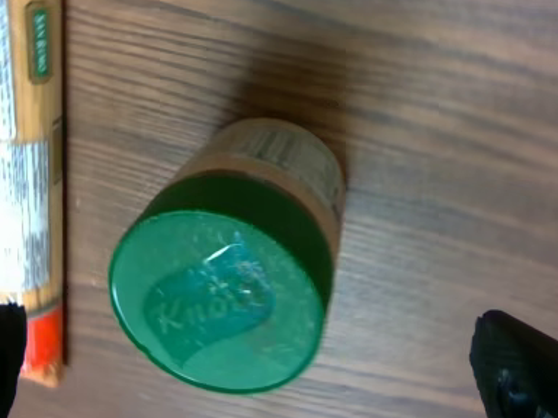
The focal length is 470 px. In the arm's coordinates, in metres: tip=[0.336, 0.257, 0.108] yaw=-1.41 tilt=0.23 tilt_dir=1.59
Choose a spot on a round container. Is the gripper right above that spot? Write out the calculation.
Round container: pixel (221, 277)
Where the gripper would land: (276, 246)
Gap right in the picture ≈ -0.014 m
Gap up in the picture ≈ -0.012 m
Picture right, in the arm's axes = (cos(yaw), sin(yaw)) = (cos(-1.41), sin(-1.41)) = (0.160, -0.987)
Picture up, in the arm's axes = (-sin(yaw), cos(yaw)) = (0.987, 0.160)
Move = gap right × picture right + gap up × picture up = -0.014 × (0.160, -0.987) + (-0.012) × (0.987, 0.160) = (-0.014, 0.012) m
Goal = tip + move = (0.336, 0.257) + (-0.014, 0.012) = (0.322, 0.269) m
Length of the move = √((-0.014)² + 0.012²) = 0.018 m
Lined up (within 0.02 m)? 0.018 < 0.02, so yes
